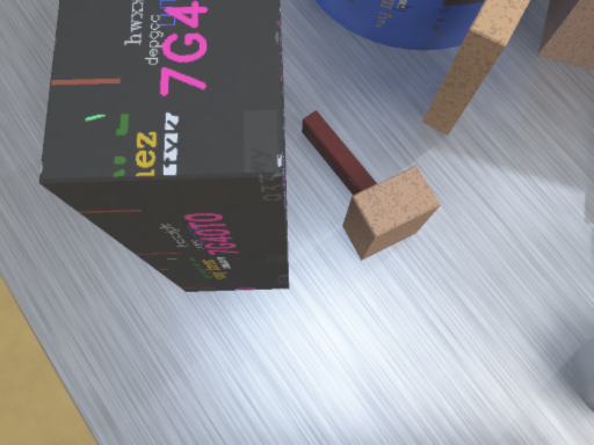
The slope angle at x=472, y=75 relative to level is 90 deg.
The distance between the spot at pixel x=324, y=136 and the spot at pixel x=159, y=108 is 17.1 centimeters.
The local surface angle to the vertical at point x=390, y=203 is 90 deg.
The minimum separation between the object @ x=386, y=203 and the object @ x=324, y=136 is 0.5 centimeters.
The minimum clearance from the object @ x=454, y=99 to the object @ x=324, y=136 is 5.1 centimeters.
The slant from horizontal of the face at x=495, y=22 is 0 deg.
